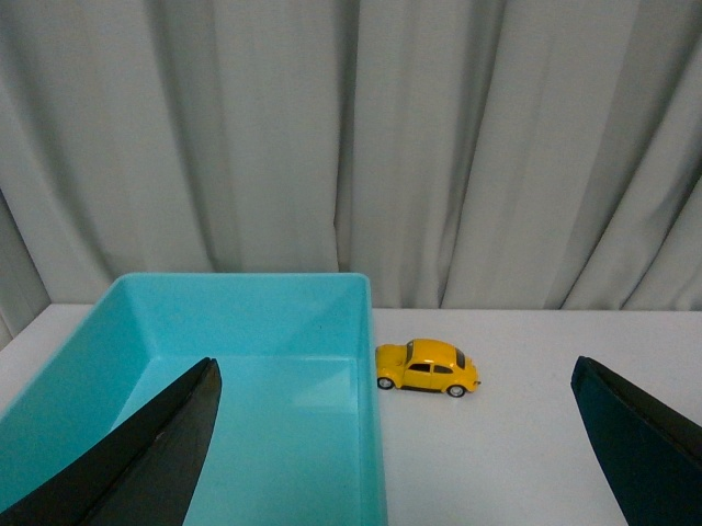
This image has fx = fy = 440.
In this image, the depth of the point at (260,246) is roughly 490 mm.
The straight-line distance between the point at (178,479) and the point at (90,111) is 441 mm.
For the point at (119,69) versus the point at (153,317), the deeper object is the point at (153,317).
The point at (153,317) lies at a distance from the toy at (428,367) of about 278 mm.
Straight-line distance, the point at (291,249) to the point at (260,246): 35 mm.
